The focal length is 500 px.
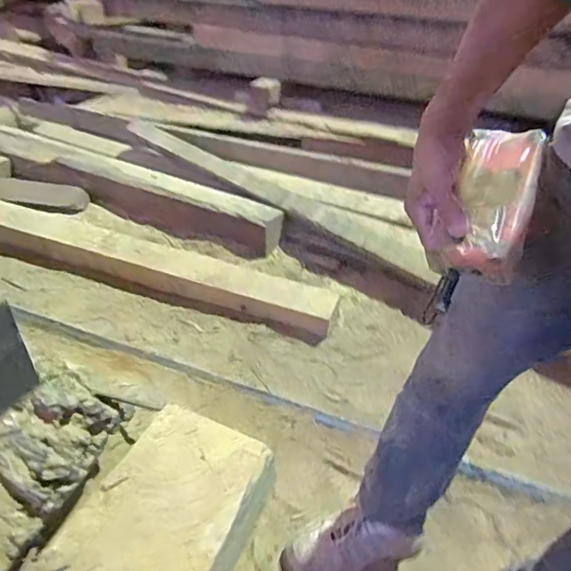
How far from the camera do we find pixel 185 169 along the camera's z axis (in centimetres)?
190.6

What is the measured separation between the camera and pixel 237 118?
2169 mm

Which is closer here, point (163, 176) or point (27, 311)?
point (27, 311)

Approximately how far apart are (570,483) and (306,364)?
2.098 ft

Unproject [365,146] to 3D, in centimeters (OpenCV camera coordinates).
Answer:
(31.4, -54.4, 195.1)

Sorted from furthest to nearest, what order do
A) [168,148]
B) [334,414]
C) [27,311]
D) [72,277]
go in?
[168,148], [72,277], [27,311], [334,414]

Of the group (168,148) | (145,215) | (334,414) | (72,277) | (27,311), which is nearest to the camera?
(334,414)

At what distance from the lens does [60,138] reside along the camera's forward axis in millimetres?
2100

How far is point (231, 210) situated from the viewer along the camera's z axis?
1677mm

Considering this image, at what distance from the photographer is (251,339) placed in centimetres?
136.5

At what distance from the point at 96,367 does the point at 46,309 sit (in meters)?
0.315

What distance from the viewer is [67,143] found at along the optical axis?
2066mm

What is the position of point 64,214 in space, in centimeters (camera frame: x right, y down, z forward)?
(-78.9, -25.3, 177.5)

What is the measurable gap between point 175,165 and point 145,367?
97.6 centimetres

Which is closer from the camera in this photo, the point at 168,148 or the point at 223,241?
the point at 223,241

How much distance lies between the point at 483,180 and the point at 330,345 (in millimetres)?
917

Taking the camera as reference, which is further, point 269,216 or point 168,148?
point 168,148

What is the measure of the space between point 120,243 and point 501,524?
1.270 meters

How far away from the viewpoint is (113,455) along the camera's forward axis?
1011mm

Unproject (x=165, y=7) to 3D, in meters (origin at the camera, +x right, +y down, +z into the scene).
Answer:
(-0.591, -1.367, 2.442)

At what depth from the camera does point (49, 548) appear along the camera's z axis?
74.7 centimetres

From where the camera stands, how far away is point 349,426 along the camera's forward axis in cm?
113.3

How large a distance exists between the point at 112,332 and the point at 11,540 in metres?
0.676
